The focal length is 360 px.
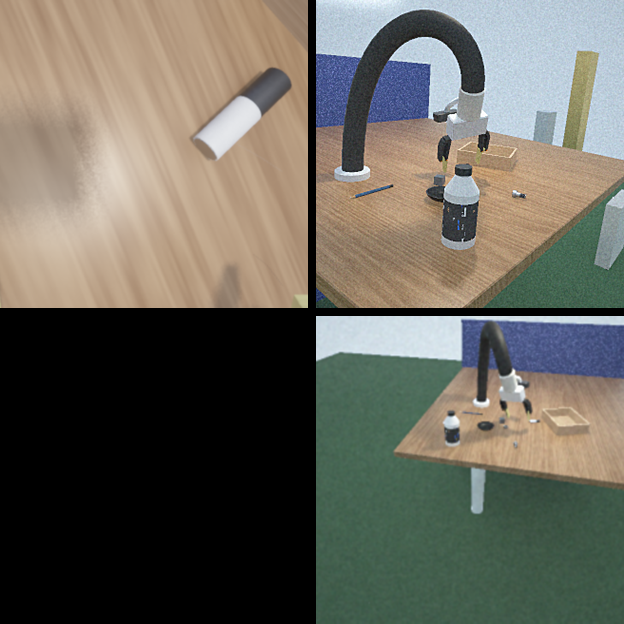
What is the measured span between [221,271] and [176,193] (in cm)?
4.2

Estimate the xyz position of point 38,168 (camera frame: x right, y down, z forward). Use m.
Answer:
(-0.050, 0.006, 0.152)

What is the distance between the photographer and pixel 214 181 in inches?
6.82

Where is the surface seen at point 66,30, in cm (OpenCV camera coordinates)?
(-3.9, -5.5, 15.8)

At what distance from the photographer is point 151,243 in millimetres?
164

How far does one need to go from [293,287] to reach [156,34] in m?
0.137

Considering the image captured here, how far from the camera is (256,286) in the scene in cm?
17.6

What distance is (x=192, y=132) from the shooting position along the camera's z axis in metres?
0.171

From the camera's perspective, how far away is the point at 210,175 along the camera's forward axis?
0.173 m

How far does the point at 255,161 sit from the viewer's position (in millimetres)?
179

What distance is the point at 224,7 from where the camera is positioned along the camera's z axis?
17.9cm

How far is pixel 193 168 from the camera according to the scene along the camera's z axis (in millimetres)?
170

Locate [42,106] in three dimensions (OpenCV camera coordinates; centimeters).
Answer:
(-4.8, -2.1, 15.3)

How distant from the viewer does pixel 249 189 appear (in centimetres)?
17.8
